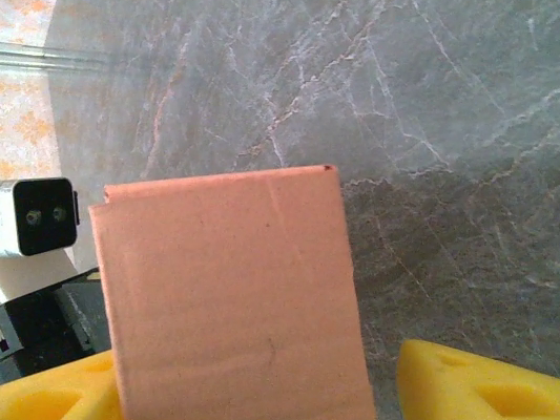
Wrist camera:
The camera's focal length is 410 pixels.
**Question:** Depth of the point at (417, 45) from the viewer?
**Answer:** 0.137 m.

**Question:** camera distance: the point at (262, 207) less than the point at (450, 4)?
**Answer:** Yes.

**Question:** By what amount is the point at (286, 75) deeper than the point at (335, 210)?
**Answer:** 0.123 m.

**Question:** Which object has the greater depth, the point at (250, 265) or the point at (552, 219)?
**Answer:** The point at (552, 219).

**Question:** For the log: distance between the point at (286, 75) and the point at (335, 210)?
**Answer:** 0.139 m.

